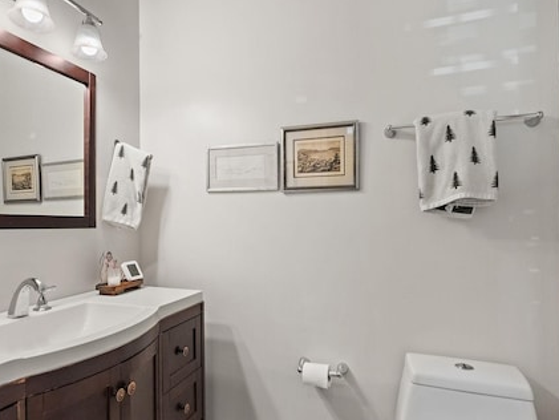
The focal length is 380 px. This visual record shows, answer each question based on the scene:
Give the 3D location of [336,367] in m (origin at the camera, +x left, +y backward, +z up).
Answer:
(-0.24, -1.70, -0.70)

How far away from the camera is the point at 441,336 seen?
63.5 inches

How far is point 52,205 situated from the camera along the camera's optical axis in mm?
1461

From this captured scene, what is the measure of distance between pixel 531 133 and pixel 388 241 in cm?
64

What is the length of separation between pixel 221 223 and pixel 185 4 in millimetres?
1165

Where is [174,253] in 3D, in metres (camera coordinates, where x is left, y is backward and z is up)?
(0.56, -1.97, -0.23)

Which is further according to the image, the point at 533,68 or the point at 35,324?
the point at 533,68

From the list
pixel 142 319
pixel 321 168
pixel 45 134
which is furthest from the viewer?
pixel 321 168

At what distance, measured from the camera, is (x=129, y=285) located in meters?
1.70

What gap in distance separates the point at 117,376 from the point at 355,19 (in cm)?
169

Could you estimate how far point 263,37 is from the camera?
1.87m

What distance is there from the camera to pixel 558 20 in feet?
5.11

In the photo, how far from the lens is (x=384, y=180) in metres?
1.70

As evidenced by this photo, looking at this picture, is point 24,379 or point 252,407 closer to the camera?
point 24,379

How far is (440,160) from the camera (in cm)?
155

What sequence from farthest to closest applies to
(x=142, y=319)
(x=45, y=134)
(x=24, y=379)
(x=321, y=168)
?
(x=321, y=168)
(x=45, y=134)
(x=142, y=319)
(x=24, y=379)

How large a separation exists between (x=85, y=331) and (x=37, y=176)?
0.64 metres

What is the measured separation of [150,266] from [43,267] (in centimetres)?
64

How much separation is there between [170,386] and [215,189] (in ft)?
3.04

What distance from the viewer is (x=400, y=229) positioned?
1669 mm

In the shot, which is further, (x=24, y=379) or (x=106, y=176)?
(x=106, y=176)

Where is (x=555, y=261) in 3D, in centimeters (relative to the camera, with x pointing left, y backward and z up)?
(-100, -153, -19)

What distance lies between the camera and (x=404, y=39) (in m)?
1.70
